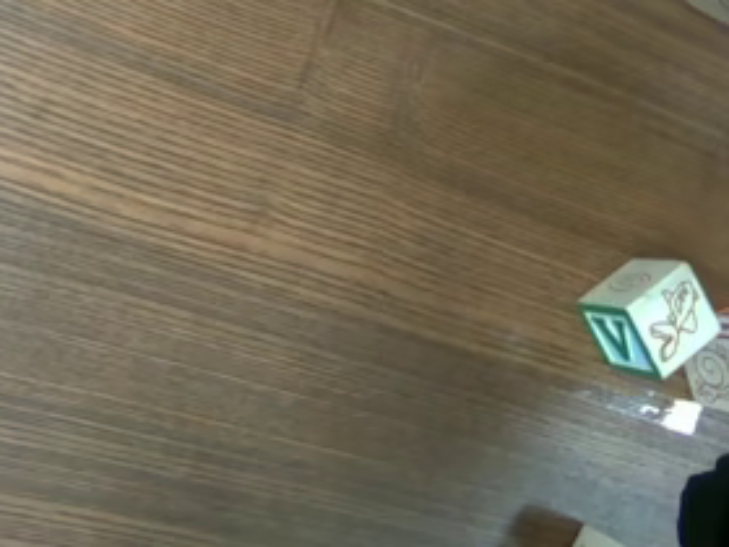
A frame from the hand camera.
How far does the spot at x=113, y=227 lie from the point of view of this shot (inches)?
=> Close to 10 in.
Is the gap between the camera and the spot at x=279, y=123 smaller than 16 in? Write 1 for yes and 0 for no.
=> 1
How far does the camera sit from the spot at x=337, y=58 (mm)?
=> It's about 282 mm away.
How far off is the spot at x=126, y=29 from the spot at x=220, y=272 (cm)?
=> 8 cm or so.
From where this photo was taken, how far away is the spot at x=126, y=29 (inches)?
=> It's about 10 in away.
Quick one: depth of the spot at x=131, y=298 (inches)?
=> It's 10 in away.
